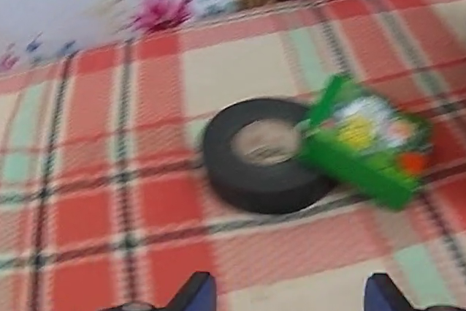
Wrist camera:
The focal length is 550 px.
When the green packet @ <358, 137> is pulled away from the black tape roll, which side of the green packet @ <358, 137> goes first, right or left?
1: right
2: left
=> 1
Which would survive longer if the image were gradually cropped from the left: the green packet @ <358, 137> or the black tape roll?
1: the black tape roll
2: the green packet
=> 2
